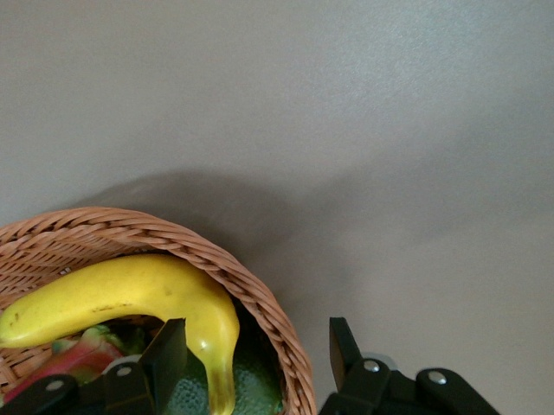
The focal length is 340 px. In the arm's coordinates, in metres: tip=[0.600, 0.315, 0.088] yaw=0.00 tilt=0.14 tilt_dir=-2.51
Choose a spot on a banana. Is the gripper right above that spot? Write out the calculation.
Banana: at (160, 285)
Spot straight below the gripper: (263, 308)
Offset right in the image: about -0.063 m
Offset up in the image: about 0.007 m
Image right, in the arm's axes = (cos(yaw), sin(yaw)) = (cos(0.00), sin(0.00)) = (1.000, 0.000)
Image up, in the arm's axes = (-sin(yaw), cos(yaw)) = (0.000, 1.000)
Move = offset right * image right + offset up * image up = -0.063 * (1.000, 0.000) + 0.007 * (0.000, 1.000) = (-0.063, 0.007) m
New position = tip + move = (0.600, 0.315) + (-0.063, 0.007) = (0.537, 0.322) m
Distance to move = sqrt((-0.063)^2 + 0.007^2) = 0.063 m
Lined up (within 0.02 m)? 0.063 >= 0.02, so no
